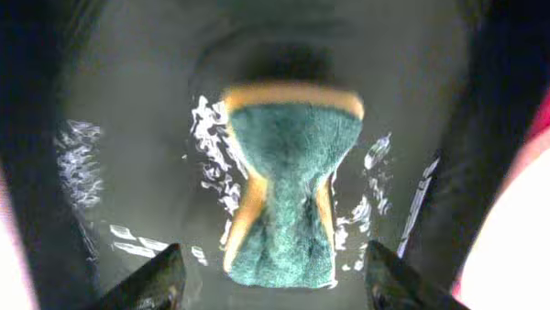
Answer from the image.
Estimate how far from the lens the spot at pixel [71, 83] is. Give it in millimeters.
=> 131 mm
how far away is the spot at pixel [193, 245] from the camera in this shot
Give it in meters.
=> 0.168 m
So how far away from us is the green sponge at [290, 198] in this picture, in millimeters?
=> 125 mm
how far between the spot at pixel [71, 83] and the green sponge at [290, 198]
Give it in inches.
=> 4.3 in
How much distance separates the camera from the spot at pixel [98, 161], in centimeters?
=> 14.8 cm
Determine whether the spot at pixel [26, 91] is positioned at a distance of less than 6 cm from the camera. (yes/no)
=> no
